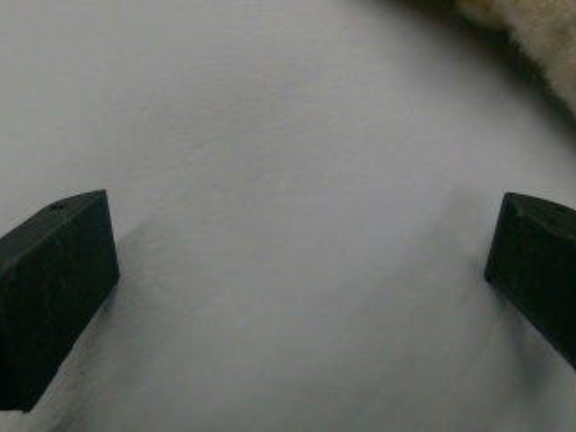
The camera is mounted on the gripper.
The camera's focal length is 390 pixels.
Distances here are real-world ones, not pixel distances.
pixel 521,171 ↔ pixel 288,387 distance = 88 mm
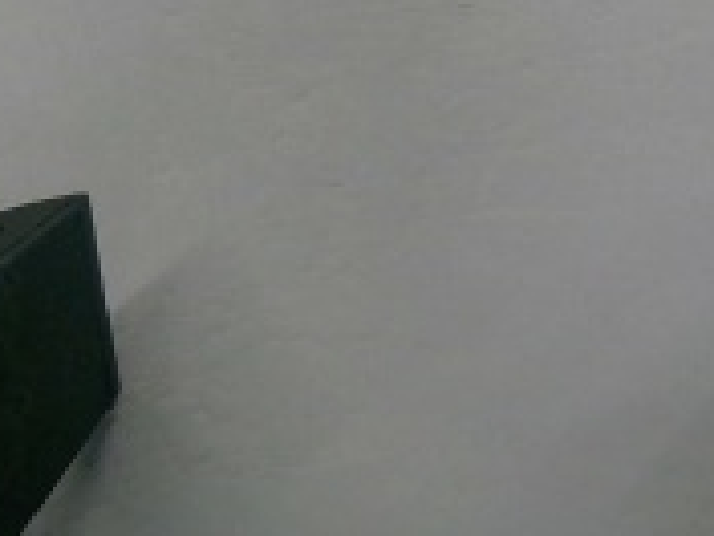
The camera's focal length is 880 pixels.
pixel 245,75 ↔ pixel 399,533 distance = 61 mm
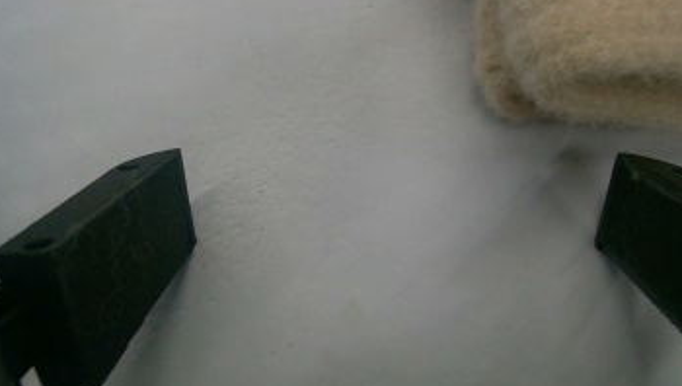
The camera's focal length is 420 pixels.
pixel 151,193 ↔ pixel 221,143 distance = 34 mm
